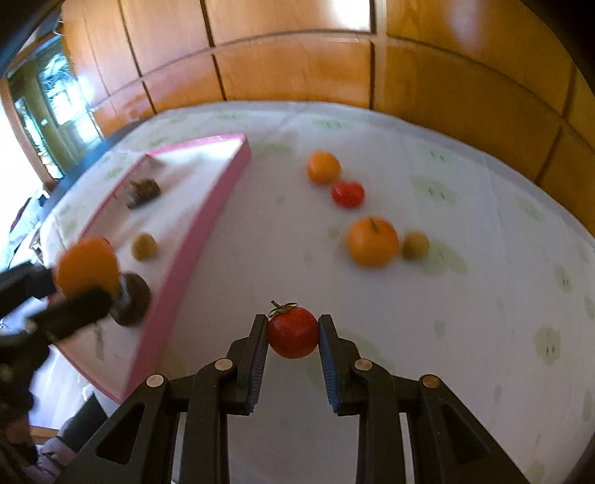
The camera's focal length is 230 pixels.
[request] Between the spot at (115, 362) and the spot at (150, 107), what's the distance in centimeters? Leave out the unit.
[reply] 89.5
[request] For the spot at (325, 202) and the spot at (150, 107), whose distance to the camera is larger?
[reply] spot at (150, 107)
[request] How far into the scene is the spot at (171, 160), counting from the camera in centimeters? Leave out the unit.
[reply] 29.1
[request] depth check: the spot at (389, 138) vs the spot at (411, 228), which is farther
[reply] spot at (389, 138)
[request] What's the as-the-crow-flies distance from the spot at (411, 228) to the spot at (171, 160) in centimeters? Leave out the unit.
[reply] 33.6
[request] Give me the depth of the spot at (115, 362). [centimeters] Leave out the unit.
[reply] 14.0
